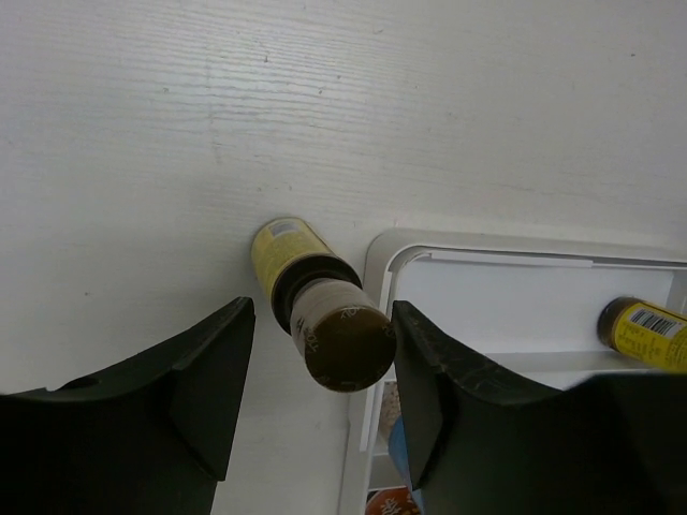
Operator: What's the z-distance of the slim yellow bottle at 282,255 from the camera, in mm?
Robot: 183
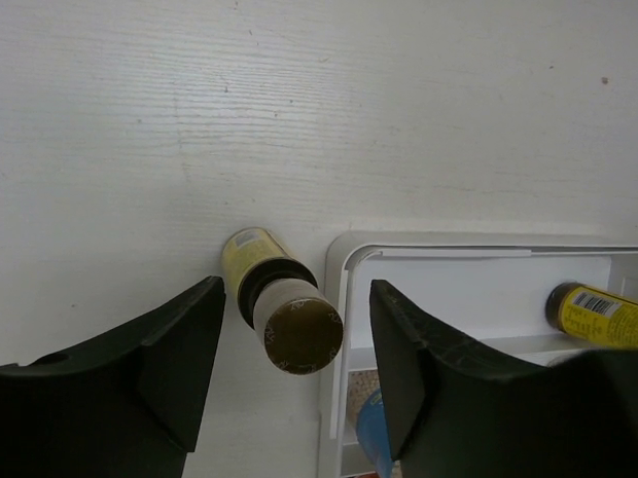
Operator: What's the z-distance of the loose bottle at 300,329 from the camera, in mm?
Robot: 134
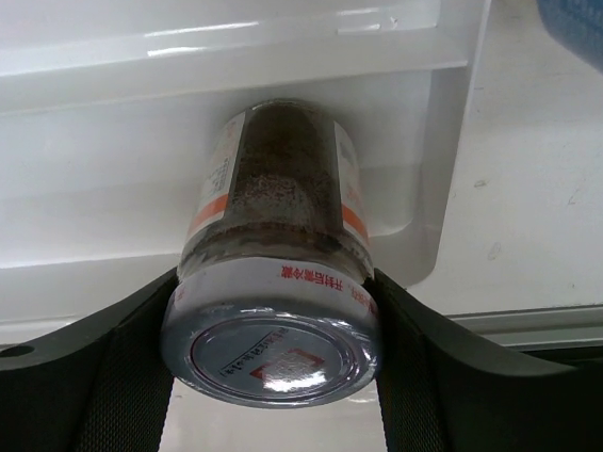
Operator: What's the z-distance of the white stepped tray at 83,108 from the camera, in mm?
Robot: 165
